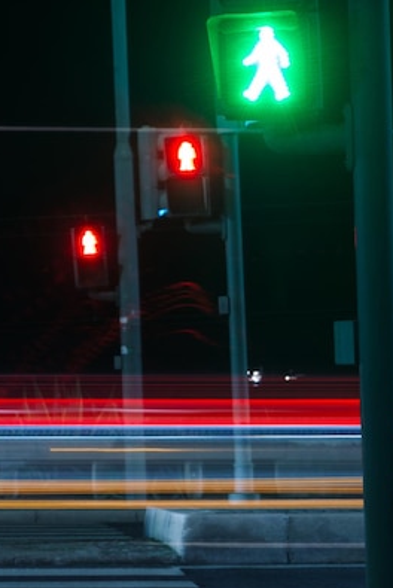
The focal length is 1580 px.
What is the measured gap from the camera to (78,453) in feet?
93.8

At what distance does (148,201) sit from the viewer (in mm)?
18283

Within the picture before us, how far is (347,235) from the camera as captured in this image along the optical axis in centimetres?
7273

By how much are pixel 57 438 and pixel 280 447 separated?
188 inches

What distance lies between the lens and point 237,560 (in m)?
16.1

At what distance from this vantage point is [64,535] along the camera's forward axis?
63.9 ft

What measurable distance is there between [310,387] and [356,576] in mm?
28059

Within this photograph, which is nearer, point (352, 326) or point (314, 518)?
point (352, 326)

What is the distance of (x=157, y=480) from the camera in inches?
1058

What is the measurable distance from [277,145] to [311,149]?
186 millimetres

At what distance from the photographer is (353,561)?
1601 cm

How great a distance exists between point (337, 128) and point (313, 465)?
75.7 ft

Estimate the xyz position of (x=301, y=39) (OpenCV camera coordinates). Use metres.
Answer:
(0.43, -1.05, 6.57)

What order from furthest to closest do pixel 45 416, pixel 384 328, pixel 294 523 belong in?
pixel 45 416 → pixel 294 523 → pixel 384 328

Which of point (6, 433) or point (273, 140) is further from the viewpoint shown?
point (6, 433)

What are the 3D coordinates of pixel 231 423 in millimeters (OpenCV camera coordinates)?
(722, 2673, 32505)

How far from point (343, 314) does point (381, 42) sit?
70824mm

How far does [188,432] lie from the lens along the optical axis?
29.2 meters

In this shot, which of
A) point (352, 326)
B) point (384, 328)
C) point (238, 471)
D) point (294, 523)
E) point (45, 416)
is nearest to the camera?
point (384, 328)

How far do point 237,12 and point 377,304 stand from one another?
1.43m

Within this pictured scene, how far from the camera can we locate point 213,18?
264 inches

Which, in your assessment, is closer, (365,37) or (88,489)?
(365,37)

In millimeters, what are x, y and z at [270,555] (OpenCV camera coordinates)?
(756, 2688, 16124)
